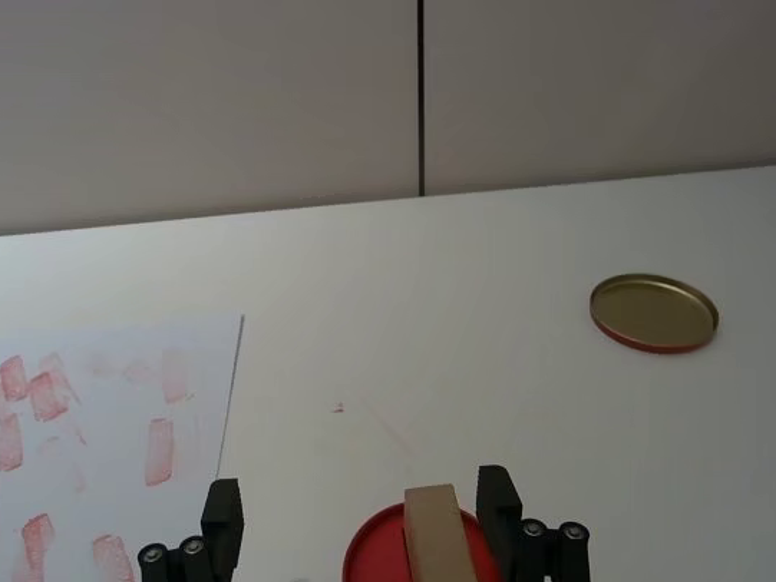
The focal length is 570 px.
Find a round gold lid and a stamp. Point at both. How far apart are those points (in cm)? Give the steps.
Round gold lid: pixel (654, 310), depth ≈ 32.3 cm
Stamp: pixel (442, 551), depth ≈ 18.6 cm
Offset in the image plane ≈ 17.1 cm
Depth offset = 32.3 - 18.6 = 13.7 cm
Total distance = √(offset in the image plane² + depth offset²) = √(17.1² + 13.7²) = 21.9 cm
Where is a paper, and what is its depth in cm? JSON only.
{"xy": [88, 430], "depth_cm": 29.8}
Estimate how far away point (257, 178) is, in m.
0.427
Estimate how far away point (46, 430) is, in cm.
30.0
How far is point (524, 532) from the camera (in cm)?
15.2
